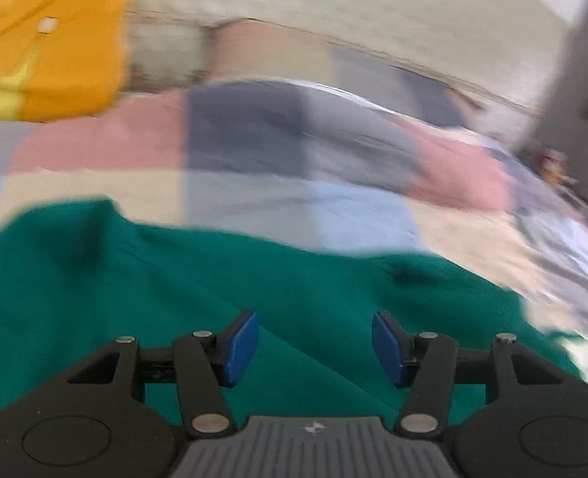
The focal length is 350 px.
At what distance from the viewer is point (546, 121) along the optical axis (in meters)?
0.951

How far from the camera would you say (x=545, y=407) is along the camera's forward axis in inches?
2.11

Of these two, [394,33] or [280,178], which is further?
[394,33]

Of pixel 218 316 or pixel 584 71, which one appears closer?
pixel 218 316

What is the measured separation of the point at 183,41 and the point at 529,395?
74.6 centimetres

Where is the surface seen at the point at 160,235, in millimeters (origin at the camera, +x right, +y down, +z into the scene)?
(-120, -3, 302)

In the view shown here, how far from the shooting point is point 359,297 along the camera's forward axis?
0.278 meters

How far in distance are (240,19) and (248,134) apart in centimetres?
33.6

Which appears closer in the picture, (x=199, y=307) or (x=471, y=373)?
(x=471, y=373)

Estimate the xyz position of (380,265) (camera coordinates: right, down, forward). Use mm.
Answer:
(77, 24, 311)

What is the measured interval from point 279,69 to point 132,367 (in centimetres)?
55.4

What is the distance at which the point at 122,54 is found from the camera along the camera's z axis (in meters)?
0.511

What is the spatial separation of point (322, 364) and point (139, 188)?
278mm

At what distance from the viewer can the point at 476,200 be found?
534 millimetres

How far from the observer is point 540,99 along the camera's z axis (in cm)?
86.4

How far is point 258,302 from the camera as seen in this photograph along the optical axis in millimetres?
258

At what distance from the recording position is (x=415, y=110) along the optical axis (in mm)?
616
